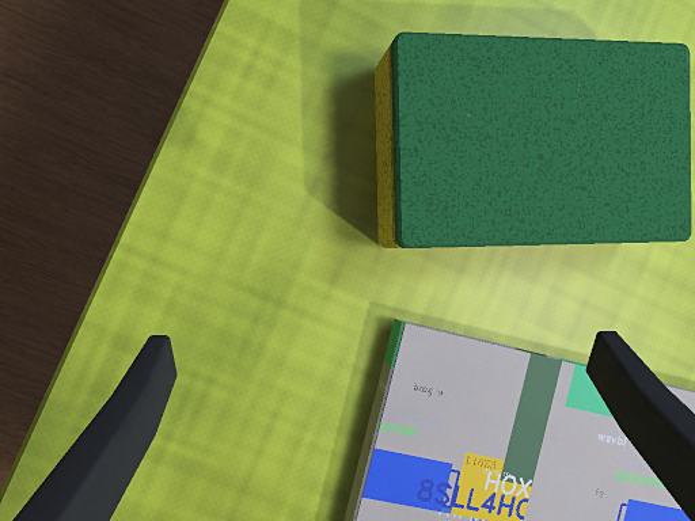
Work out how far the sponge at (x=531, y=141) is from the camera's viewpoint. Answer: 0.178 m
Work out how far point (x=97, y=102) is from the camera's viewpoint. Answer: 1.056 m
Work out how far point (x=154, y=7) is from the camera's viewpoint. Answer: 1.070 m
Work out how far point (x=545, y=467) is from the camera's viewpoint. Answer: 0.202 m
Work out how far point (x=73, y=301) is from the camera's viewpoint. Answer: 1.057 m
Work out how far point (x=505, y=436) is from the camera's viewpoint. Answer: 0.199 m
